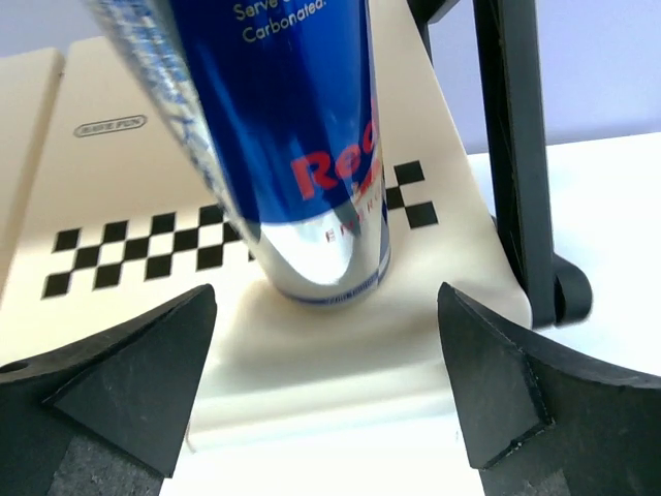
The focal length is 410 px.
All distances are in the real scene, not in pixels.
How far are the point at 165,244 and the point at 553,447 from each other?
0.173 m

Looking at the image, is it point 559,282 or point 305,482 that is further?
point 305,482

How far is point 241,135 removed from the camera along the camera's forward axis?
8.1 centimetres

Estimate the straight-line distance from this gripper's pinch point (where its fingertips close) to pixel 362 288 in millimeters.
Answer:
15

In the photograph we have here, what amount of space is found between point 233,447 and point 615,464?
1.162ft

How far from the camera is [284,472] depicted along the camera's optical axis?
33.9 cm

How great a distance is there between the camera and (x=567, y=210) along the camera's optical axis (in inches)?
16.74

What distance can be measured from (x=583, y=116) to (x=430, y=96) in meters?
0.325

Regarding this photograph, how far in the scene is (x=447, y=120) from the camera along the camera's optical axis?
20.3 cm

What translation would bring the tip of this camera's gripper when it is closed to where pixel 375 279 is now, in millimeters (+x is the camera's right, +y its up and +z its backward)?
(19, 6, -6)

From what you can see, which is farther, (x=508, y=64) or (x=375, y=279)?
(x=375, y=279)

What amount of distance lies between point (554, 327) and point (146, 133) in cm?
22.6

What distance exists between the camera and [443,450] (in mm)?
331

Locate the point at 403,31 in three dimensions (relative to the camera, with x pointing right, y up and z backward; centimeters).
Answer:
(3.8, 12.8, -24.0)

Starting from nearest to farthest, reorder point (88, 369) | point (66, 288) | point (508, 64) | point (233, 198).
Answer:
point (88, 369) < point (233, 198) < point (508, 64) < point (66, 288)

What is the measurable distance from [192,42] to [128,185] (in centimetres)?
17.0

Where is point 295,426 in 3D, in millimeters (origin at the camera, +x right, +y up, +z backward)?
(-35, -149, -333)

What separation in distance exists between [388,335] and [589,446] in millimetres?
97

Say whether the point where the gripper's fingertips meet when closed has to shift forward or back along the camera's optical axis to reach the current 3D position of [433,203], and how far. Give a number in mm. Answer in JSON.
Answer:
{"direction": "forward", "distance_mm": 31}

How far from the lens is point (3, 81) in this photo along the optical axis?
0.269 m

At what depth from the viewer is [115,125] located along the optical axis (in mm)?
233

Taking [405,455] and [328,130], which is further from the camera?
[405,455]

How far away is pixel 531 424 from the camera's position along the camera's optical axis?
0.244ft

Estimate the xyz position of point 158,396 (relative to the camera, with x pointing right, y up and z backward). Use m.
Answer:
(-0.047, -0.039, -0.105)

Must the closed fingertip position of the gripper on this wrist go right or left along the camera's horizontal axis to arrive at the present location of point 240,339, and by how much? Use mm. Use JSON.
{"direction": "left", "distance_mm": 34}

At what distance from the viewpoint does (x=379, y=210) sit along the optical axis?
0.129 meters

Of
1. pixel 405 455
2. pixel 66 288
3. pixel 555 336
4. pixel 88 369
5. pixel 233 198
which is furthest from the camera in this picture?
pixel 555 336
